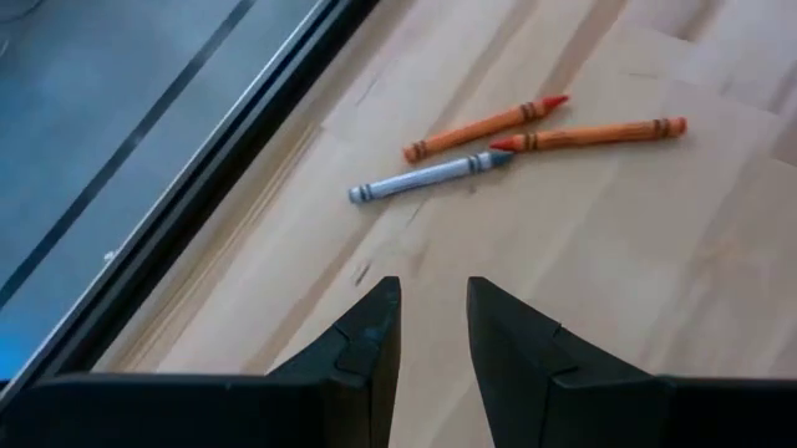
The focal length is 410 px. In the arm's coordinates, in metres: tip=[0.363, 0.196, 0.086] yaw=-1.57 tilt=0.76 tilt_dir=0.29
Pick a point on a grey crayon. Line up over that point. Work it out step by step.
Grey crayon: at (471, 166)
Spot straight below the gripper: (474, 336)
Offset right in the image: about 0.005 m
Offset up in the image: about 0.086 m
Image right, in the arm's axes = (cos(yaw), sin(yaw)) = (cos(-1.57), sin(-1.57)) = (0.001, -1.000)
Image up, in the arm's axes = (-sin(yaw), cos(yaw)) = (1.000, 0.001)
Move = offset right * image right + offset up * image up = 0.005 * (0.001, -1.000) + 0.086 * (1.000, 0.001) = (0.086, -0.005) m
Target = tip + move = (0.363, 0.196) + (0.086, -0.005) = (0.449, 0.191) m
Length of the move = sqrt(0.086^2 + (-0.005)^2) = 0.086 m
Lined up before moving (within 0.02 m)? 0.086 >= 0.02, so no
